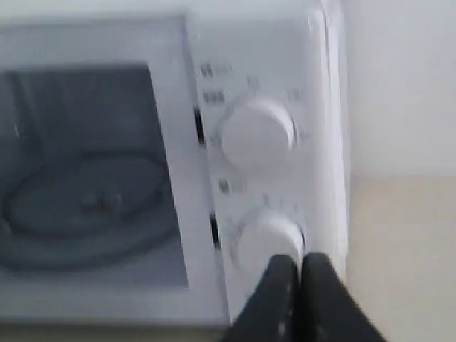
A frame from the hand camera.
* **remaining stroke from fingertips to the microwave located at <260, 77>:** 21.9 cm
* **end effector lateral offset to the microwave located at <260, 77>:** 2.2 cm to the left
